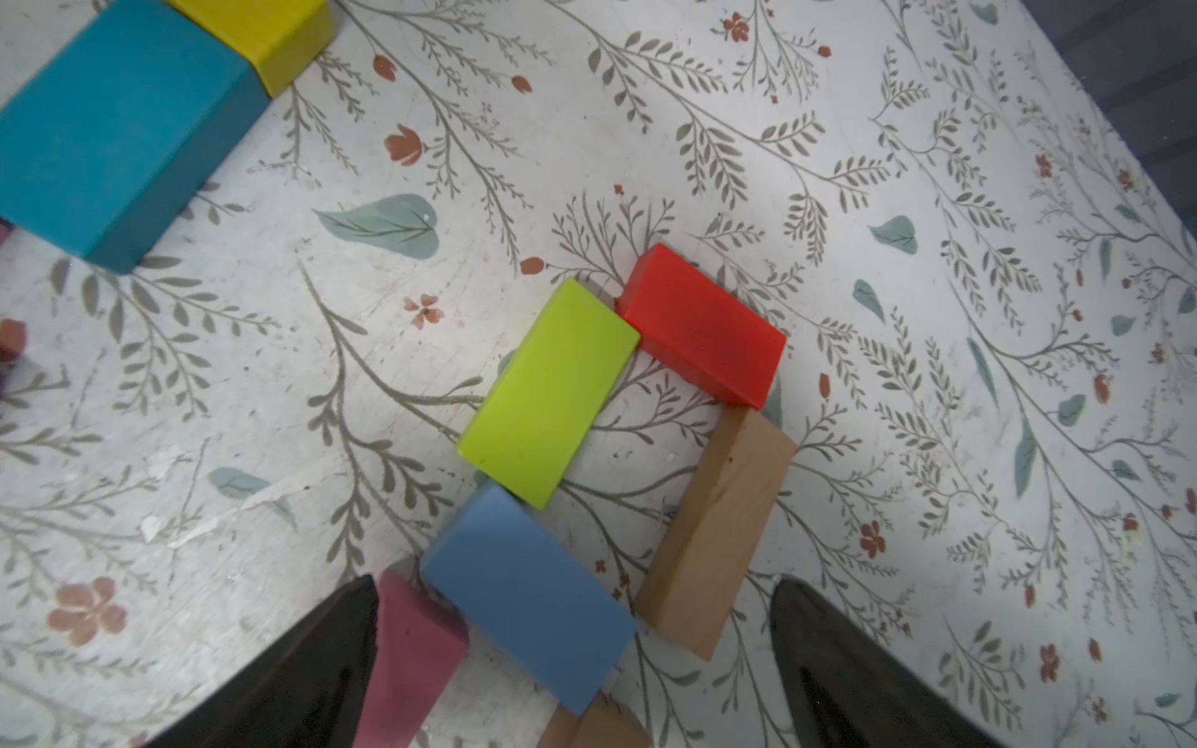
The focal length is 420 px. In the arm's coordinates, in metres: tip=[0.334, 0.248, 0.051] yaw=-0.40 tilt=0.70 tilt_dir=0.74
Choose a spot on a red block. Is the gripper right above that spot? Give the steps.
Red block: at (704, 333)
Where the gripper would land: (553, 572)
Gap right in the image ≈ 0.051 m
Gap up in the image ≈ 0.068 m
Image right, in the arm's axes = (cos(yaw), sin(yaw)) = (cos(-0.40), sin(-0.40)) = (0.921, -0.389)
Image up, in the arm's axes = (-sin(yaw), cos(yaw)) = (0.389, 0.921)
Move = gap right · image right + gap up · image up = 0.051 · (0.921, -0.389) + 0.068 · (0.389, 0.921) = (0.073, 0.043) m
New position = tip + move = (0.334, 0.248) + (0.073, 0.043) = (0.407, 0.291) m
Length of the move = √(0.073² + 0.043²) = 0.085 m
Lined up (within 0.02 m)? 0.085 ≥ 0.02, so no
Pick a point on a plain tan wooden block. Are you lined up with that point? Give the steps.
Plain tan wooden block: at (708, 546)
Where the gripper would land: (553, 572)
Gap right in the image ≈ 0.052 m
Gap up in the image ≈ 0.003 m
Image right, in the arm's axes = (cos(yaw), sin(yaw)) = (cos(-0.40), sin(-0.40)) = (0.921, -0.389)
Image up, in the arm's axes = (-sin(yaw), cos(yaw)) = (0.389, 0.921)
Move = gap right · image right + gap up · image up = 0.052 · (0.921, -0.389) + 0.003 · (0.389, 0.921) = (0.049, -0.017) m
New position = tip + move = (0.334, 0.248) + (0.049, -0.017) = (0.383, 0.231) m
Length of the move = √(0.049² + (-0.017)²) = 0.052 m
Lined up (within 0.02 m)? 0.052 ≥ 0.02, so no
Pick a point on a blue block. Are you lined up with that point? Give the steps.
Blue block: at (134, 113)
Where the gripper would land: (553, 572)
Gap right in the image ≈ -0.106 m
Gap up in the image ≈ 0.105 m
Image right, in the arm's axes = (cos(yaw), sin(yaw)) = (cos(-0.40), sin(-0.40)) = (0.921, -0.389)
Image up, in the arm's axes = (-sin(yaw), cos(yaw)) = (0.389, 0.921)
Move = gap right · image right + gap up · image up = -0.106 · (0.921, -0.389) + 0.105 · (0.389, 0.921) = (-0.057, 0.138) m
New position = tip + move = (0.334, 0.248) + (-0.057, 0.138) = (0.277, 0.386) m
Length of the move = √((-0.057)² + 0.138²) = 0.149 m
Lined up (within 0.02 m)? 0.149 ≥ 0.02, so no
